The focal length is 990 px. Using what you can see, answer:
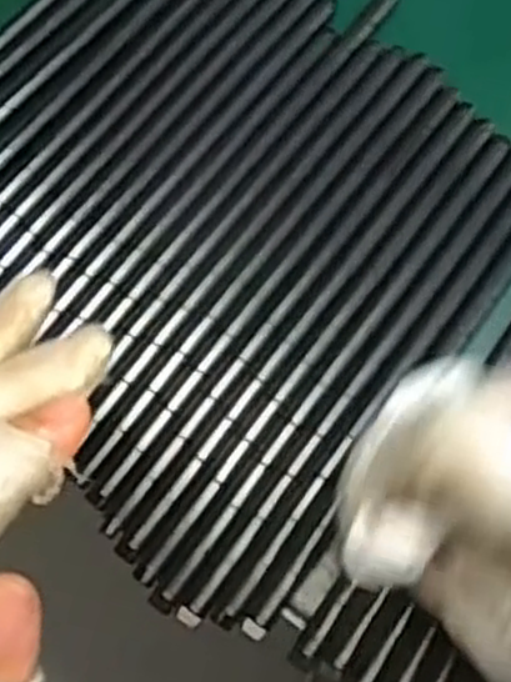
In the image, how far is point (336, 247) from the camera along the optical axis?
29.9cm

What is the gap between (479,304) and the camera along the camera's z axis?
11.35 inches

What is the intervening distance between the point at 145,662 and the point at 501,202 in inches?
32.11

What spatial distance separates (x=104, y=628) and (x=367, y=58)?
798 millimetres

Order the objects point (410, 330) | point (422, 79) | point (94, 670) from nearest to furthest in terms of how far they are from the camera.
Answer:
1. point (410, 330)
2. point (422, 79)
3. point (94, 670)

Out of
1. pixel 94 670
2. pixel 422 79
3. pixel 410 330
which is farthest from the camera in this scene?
pixel 94 670

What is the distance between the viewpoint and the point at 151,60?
33.6 cm

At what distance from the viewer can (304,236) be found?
0.302 m

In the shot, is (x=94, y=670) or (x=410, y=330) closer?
(x=410, y=330)

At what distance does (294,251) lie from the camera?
0.300m

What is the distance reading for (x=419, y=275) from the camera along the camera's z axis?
11.55 inches

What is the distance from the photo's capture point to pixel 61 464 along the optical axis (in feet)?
0.685

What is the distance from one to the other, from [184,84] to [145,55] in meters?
0.019

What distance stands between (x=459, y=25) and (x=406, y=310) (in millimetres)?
109

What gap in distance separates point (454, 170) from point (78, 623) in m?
0.800

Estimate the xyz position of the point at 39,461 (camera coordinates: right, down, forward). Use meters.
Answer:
(-0.043, 0.024, 0.207)

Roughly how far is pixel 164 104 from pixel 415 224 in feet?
0.311

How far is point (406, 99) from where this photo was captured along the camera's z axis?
1.044ft

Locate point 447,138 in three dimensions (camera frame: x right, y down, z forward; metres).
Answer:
(0.062, -0.065, 0.310)

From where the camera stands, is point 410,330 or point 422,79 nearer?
point 410,330

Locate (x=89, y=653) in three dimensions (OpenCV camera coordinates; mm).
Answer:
(-159, 303, 1002)

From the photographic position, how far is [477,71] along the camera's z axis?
0.320m
